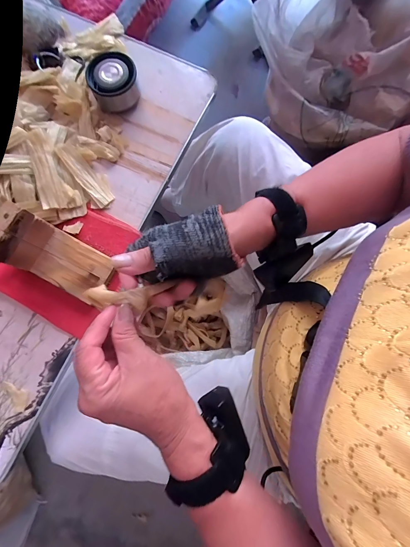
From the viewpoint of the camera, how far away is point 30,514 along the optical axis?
0.730 meters

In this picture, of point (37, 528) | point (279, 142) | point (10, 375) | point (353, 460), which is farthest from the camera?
point (37, 528)

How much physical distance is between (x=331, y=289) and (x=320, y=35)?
2.233 ft

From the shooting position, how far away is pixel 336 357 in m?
0.190

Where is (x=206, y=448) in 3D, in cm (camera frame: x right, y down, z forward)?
(0.1, 14.1, 21.2)

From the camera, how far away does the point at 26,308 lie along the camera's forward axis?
323 millimetres

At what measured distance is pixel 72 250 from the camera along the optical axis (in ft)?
1.040

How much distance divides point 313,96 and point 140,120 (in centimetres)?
45.7

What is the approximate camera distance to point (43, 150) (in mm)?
322

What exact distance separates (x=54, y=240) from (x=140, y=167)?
5.69 inches

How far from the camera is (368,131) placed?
0.578 m

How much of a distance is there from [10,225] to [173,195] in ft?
1.522

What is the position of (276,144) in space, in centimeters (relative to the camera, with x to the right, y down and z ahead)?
(11.0, -19.9, 40.9)

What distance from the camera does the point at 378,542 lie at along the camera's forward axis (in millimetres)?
131

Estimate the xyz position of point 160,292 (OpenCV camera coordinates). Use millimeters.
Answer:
(-43, 18, 258)

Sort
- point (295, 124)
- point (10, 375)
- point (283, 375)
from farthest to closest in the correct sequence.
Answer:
point (295, 124) > point (10, 375) > point (283, 375)

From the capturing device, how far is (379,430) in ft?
0.479

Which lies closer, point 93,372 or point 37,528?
point 93,372

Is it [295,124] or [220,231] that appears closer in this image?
[220,231]

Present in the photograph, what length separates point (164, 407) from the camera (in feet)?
0.673

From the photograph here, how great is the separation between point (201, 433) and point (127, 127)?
375 mm

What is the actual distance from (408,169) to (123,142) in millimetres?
330

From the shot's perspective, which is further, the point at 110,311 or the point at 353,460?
the point at 110,311
